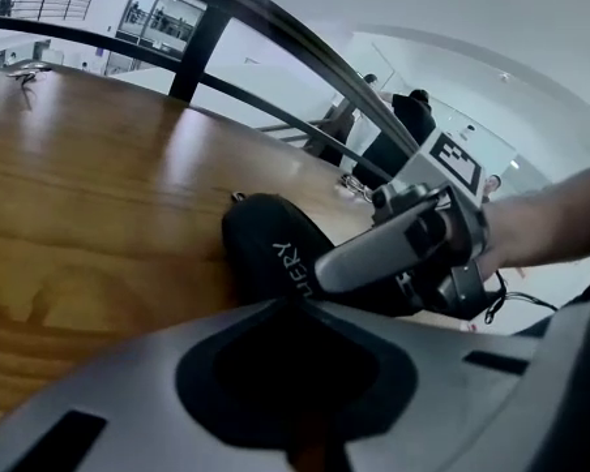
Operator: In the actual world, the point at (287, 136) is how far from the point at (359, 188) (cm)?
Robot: Approx. 193 centimetres.
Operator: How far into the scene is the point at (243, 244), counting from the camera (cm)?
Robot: Approx. 15 centimetres.
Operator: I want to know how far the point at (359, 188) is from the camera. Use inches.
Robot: Approx. 23 inches.
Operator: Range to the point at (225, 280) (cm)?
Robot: Approx. 15 centimetres.
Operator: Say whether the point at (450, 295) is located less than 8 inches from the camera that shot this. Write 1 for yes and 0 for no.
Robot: 1
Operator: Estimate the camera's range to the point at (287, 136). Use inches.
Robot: Approx. 85 inches.
